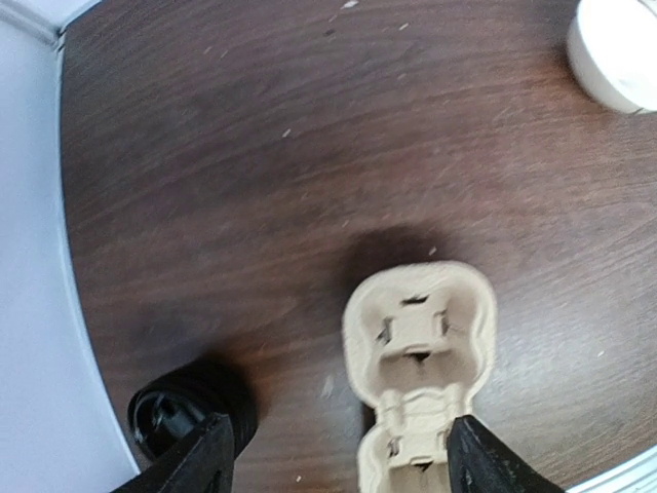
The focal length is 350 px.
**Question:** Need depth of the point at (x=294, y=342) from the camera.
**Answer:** 28.0 cm.

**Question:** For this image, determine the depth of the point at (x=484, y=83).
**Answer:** 25.4 cm.

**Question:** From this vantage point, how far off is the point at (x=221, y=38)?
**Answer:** 27.8 cm.

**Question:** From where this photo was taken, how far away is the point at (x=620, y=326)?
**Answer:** 24.6 cm.

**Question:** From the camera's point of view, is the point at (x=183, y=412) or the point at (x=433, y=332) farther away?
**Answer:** The point at (x=433, y=332).

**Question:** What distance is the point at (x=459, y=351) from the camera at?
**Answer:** 24.7 cm.

